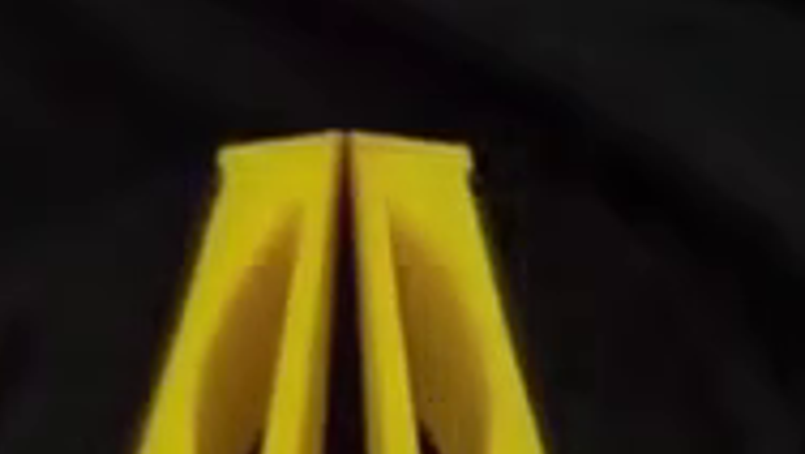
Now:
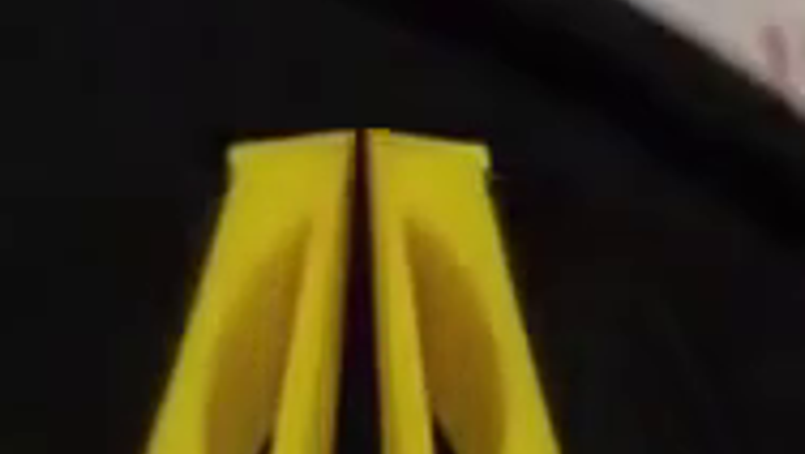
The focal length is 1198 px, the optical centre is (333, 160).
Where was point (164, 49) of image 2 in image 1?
out of view
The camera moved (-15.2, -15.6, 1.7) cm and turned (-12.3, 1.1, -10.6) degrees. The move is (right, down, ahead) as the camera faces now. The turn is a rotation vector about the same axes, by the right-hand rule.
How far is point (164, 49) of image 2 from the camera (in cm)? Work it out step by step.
In image 1: out of view, so can't triangulate
Depth ≈ 25.9 cm
